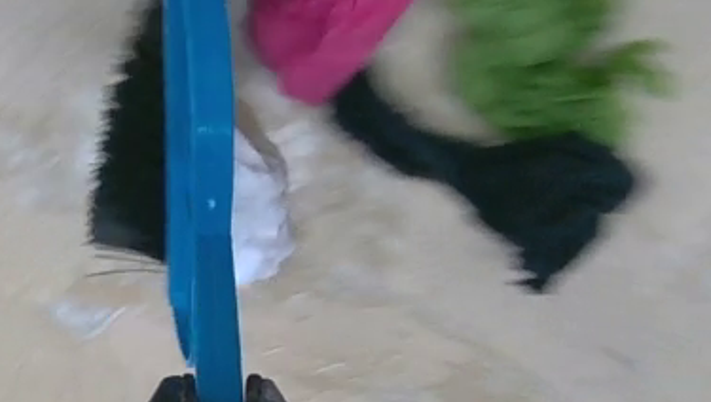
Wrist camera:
is the spot at pixel [141, 33] more distant from the lens than the spot at pixel [410, 249] no
In this picture, how far from the camera is the spot at pixel [25, 291]? 0.236 metres
If you stretched a string from the spot at pixel [410, 249] straight to the spot at pixel [546, 164], how long would it be? 0.045 metres
